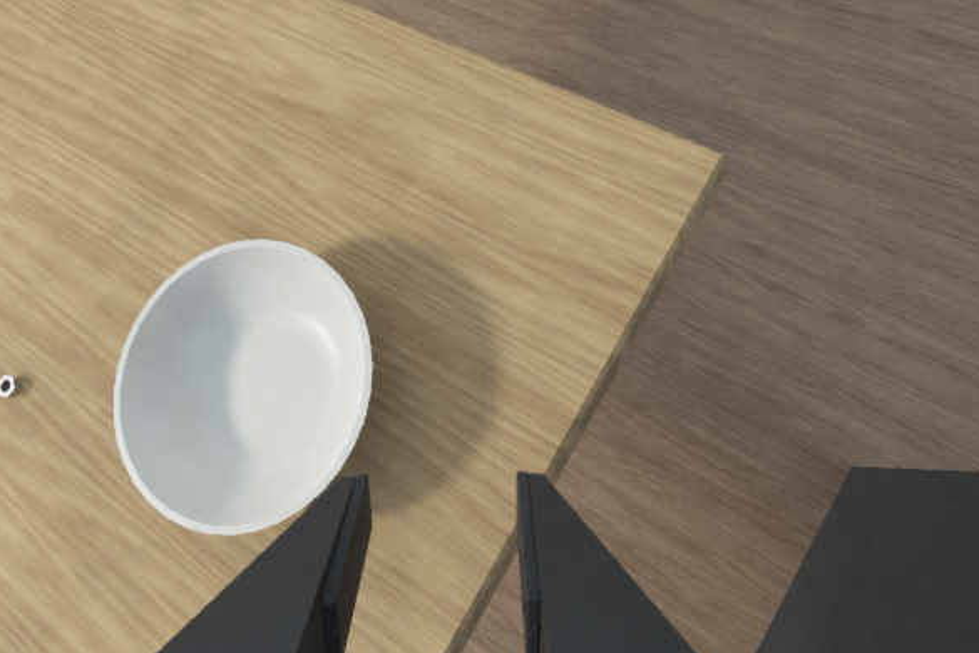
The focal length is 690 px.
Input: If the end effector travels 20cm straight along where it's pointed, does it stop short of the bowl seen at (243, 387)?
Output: no
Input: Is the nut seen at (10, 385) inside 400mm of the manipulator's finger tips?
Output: yes
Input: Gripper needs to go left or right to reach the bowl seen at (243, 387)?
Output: left
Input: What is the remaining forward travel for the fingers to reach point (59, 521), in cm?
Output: 13.2cm
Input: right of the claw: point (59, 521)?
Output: no
